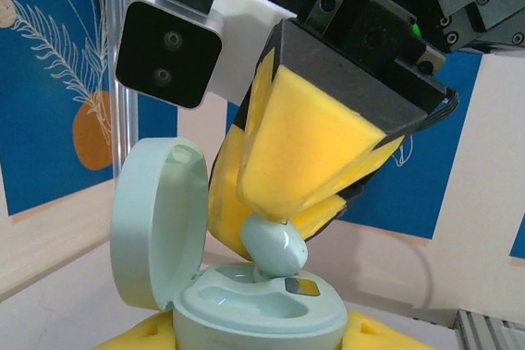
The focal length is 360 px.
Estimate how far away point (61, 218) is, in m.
0.692
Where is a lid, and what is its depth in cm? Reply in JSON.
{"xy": [164, 274], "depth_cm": 8.7}
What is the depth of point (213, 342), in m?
0.071
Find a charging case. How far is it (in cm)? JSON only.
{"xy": [258, 339], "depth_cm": 6.9}
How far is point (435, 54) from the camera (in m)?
0.134
